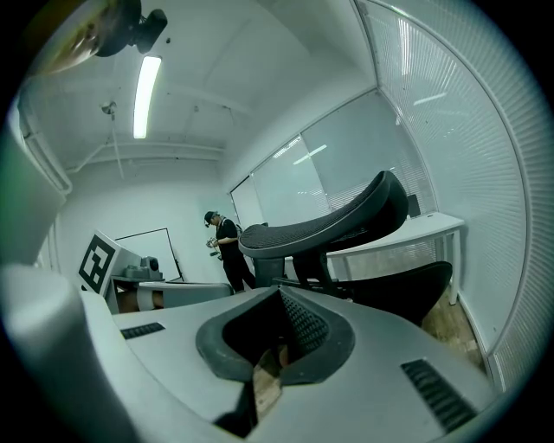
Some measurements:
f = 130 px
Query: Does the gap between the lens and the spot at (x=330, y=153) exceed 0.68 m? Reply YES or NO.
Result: YES
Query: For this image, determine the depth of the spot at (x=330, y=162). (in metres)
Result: 1.56 m
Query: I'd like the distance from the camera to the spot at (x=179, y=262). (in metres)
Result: 2.20 m
